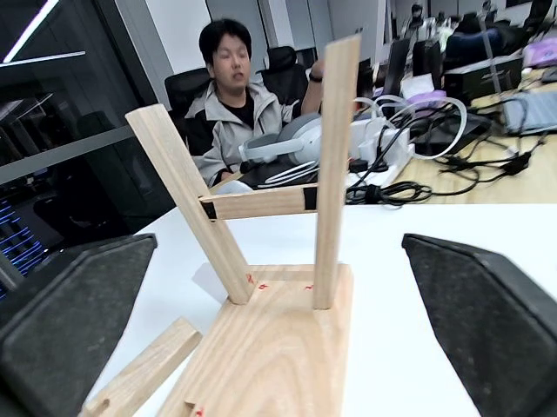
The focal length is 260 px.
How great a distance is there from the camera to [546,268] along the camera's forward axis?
25.6 cm

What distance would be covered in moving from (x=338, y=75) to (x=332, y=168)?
6.0cm

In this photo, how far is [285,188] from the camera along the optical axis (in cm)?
23.4

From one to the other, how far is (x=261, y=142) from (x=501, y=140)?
57.4cm

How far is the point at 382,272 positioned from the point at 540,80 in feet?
3.68

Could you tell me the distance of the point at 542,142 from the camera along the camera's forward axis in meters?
0.49

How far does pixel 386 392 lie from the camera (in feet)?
0.66

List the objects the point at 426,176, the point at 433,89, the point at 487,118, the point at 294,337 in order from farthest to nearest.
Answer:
the point at 433,89, the point at 487,118, the point at 426,176, the point at 294,337

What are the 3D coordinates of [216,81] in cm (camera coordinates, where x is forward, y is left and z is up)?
(105.9, 24.7, 57.4)

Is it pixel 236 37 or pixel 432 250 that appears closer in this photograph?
pixel 432 250

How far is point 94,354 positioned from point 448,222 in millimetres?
404

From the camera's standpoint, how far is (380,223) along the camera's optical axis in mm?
397

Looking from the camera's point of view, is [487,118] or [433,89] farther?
[433,89]

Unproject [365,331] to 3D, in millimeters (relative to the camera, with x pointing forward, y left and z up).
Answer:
(250, -82, -101)

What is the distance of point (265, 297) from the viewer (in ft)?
0.95

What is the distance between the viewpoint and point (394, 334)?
0.24 metres

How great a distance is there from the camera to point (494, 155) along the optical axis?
1.664ft
